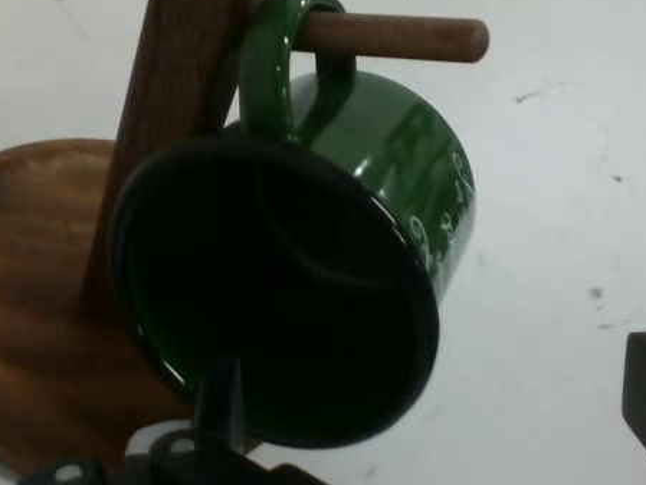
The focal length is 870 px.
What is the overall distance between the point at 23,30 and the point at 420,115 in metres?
0.235

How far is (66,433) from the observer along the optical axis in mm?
246

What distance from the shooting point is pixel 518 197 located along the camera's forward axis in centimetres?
45.4

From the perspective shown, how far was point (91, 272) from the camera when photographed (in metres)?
0.262

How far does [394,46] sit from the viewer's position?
195 millimetres

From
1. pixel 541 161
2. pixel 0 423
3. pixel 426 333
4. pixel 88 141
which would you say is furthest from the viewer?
pixel 541 161

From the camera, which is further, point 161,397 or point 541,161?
point 541,161

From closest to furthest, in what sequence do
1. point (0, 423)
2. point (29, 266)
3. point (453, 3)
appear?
point (0, 423) < point (29, 266) < point (453, 3)

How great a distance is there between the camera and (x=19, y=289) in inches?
10.58

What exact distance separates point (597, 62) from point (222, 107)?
0.427m

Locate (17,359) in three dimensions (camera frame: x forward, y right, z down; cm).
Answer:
(25.5, -9.0, 3.5)

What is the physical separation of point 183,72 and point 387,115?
0.162 ft

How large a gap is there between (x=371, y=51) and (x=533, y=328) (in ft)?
0.750

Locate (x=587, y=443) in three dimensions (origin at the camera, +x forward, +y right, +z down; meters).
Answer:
(0.361, 0.108, 0.083)

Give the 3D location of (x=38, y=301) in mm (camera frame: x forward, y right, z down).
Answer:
(269, -89, 18)

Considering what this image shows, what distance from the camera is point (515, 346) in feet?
1.254

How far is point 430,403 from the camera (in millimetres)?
341

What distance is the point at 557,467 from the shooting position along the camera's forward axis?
0.346m

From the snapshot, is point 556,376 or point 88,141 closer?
point 88,141

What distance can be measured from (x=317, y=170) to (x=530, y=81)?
1.257ft

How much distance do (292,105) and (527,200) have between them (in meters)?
0.281

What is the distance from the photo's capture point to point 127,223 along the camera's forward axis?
0.209m

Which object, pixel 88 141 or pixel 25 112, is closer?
pixel 88 141
